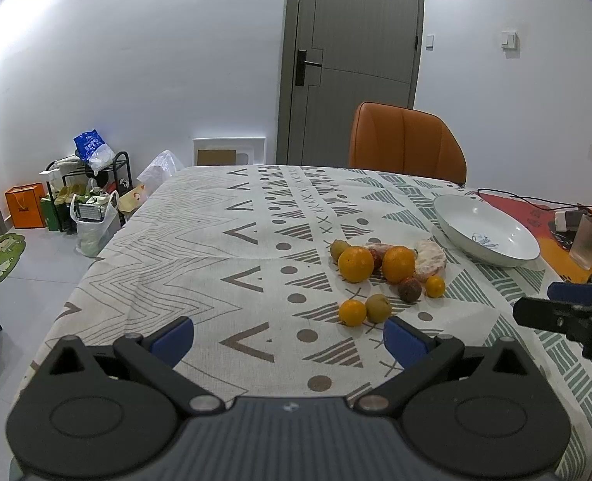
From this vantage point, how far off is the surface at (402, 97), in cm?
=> Approximately 167 cm
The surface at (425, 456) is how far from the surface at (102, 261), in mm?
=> Approximately 365 mm
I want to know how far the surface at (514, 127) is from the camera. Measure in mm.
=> Approximately 893 mm
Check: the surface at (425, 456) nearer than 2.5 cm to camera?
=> Nope
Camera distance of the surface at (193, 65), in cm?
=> Approximately 144 cm
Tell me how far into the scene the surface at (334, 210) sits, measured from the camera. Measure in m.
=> Approximately 0.44 m
